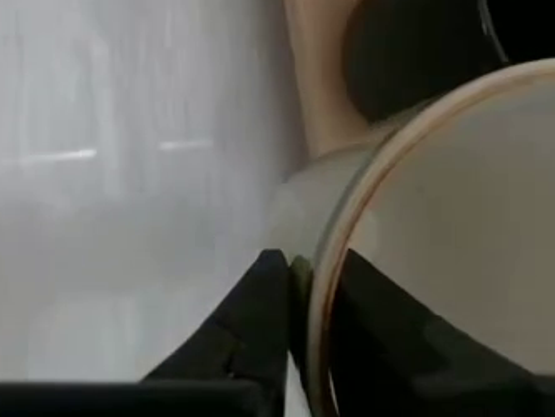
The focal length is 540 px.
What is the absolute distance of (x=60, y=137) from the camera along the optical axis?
27.9cm

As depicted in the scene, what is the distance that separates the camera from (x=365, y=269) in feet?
0.306

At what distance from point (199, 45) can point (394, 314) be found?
0.272m

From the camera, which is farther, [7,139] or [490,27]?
[7,139]

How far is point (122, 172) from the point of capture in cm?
29.4

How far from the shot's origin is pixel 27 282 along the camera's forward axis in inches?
10.60

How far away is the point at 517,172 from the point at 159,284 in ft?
0.701

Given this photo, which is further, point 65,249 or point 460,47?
point 65,249

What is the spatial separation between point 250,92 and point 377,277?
25.8 cm

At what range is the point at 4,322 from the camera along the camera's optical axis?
264 millimetres

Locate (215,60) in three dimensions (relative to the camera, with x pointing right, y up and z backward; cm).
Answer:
(-3.8, 9.0, -32.2)

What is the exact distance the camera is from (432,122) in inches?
3.56

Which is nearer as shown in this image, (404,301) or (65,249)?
(404,301)

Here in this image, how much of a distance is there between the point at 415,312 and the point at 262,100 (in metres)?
0.273

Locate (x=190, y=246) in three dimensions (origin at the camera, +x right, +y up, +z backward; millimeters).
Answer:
(-51, -21, -311)

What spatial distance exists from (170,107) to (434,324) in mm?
259

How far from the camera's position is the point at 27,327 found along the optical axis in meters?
0.269

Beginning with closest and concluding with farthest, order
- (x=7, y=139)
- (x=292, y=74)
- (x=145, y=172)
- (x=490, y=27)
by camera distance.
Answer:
(x=490, y=27) → (x=7, y=139) → (x=145, y=172) → (x=292, y=74)

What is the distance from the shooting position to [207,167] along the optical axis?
0.318 meters

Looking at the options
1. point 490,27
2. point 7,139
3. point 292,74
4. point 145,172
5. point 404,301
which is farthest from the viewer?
point 292,74

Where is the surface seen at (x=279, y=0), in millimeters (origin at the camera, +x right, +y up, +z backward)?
(1, 135, -344)

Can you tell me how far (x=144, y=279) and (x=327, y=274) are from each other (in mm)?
227

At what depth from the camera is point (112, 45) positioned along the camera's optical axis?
0.960 ft
